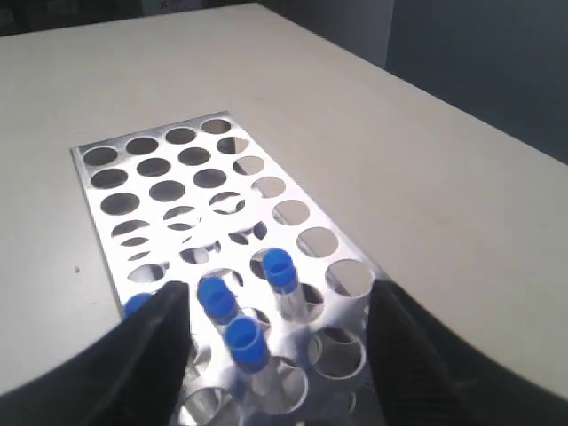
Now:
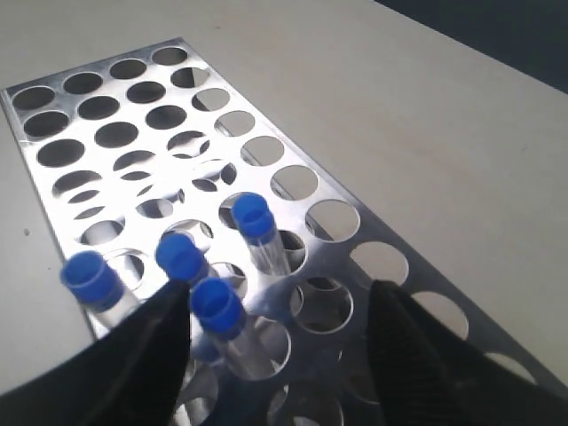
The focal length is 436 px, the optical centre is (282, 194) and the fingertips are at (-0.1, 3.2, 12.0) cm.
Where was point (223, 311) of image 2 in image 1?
[249, 345]
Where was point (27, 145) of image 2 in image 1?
[92, 195]
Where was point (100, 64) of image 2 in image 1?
[158, 130]
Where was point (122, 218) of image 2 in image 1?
[167, 262]
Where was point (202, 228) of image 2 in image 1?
[234, 277]
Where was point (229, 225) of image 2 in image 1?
[259, 276]
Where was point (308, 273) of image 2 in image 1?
[326, 324]
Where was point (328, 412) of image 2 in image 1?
out of view
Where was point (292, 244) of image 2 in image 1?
[313, 298]
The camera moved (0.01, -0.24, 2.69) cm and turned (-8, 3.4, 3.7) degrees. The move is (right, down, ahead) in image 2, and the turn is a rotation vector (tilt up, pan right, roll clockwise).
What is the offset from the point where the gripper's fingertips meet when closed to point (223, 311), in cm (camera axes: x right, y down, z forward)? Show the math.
Same point in image 1: (249, 345)
Lens distortion: small
With the camera's turn undone = (249, 345) rotated by (8, -3.4, -3.7) degrees = (232, 283)
Parallax in y = 283 − 311 = -28 px
Pixels from centre = 283 − 194 = 89 px
Depth = (focal length × move down − pixels from centre × move ahead) / parallax = (436 × (-0.24) − 89 × 2.69) / (-28) = (-104.64 − 239.41) / (-28) = -344.05 / (-28) = 12.3 cm
Right of the camera = (x − centre x) × depth / focal length = (223 − 282) × 12.3 / 436 = -1.7 cm
Down from the camera = (y − centre y) × depth / focal length = (311 − 194) × 12.3 / 436 = 3.3 cm
Offset = (right, down, depth) − fingertips = (-1.7, 3.3, 12.3) − (-0.1, 3.2, 12.0) = (-1.6, 0.1, 0.3) cm
Would the fingertips close on that exact spot? yes
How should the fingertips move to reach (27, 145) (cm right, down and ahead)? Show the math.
Same point in image 1: (92, 195)
Lens distortion: small
With the camera's turn undone = (92, 195) rotated by (8, -3.4, -3.7) degrees = (57, 147)
Parallax in x = 57 − 27 = 30 px
Pixels from centre = 57 − 282 = -225 px
Depth = (focal length × move right − pixels from centre × move ahead) / parallax = (436 × 0.01 − (-225) × 2.69) / 30 = (4.36 − (-605.25)) / 30 = 609.61 / 30 = 20.3 cm
Right of the camera = (x − centre x) × depth / focal length = (27 − 282) × 20.3 / 436 = -11.9 cm
Down from the camera = (y − centre y) × depth / focal length = (145 − 194) × 20.3 / 436 = -2.3 cm
Offset = (right, down, depth) − fingertips = (-11.9, -2.3, 20.3) − (-0.1, 3.2, 12.0) = (-11.8, -5.5, 8.3) cm
Would the fingertips close on that exact spot? no
